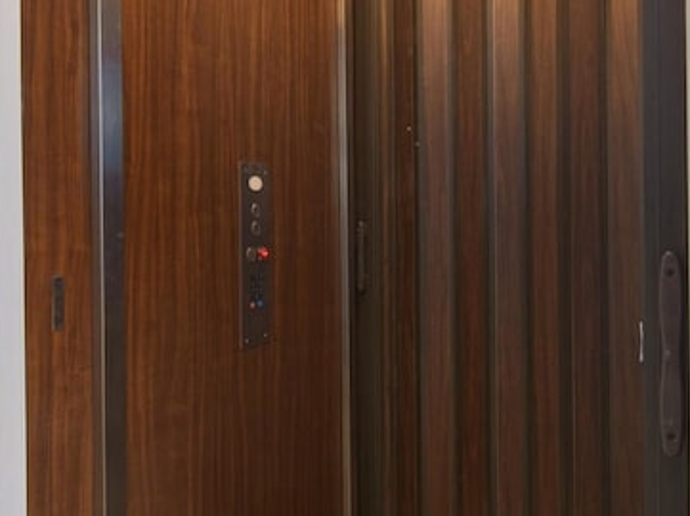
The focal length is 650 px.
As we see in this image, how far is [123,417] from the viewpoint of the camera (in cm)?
133

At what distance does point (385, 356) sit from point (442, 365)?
194 millimetres

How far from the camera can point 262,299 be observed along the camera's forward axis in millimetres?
1712

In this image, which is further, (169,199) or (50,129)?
(169,199)

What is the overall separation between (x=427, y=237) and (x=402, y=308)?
247 mm

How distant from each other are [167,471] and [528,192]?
1.21 metres

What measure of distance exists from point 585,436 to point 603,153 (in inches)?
32.6

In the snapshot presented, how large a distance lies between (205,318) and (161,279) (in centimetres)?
17

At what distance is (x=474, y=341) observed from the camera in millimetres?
2017

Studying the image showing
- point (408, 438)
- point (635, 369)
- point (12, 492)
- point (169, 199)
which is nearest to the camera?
point (12, 492)

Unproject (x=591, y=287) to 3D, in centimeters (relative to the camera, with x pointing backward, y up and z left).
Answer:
(-184, -9, -72)

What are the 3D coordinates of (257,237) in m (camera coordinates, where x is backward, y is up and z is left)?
(-1.68, 0.05, 0.22)

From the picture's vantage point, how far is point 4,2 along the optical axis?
1.06m

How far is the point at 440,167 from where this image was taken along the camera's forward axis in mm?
2014

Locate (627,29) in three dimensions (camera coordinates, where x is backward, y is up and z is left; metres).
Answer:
(-1.73, 0.64, -0.80)

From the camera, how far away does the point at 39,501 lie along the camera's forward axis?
1.19 meters

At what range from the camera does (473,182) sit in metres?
1.97

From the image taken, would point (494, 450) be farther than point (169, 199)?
Yes

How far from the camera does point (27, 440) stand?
3.81 ft

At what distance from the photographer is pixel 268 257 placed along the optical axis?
173 centimetres

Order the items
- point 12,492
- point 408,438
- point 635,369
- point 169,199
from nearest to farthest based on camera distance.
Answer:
point 12,492 → point 169,199 → point 635,369 → point 408,438

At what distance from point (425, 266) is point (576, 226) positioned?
19.1 inches

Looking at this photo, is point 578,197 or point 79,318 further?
point 578,197
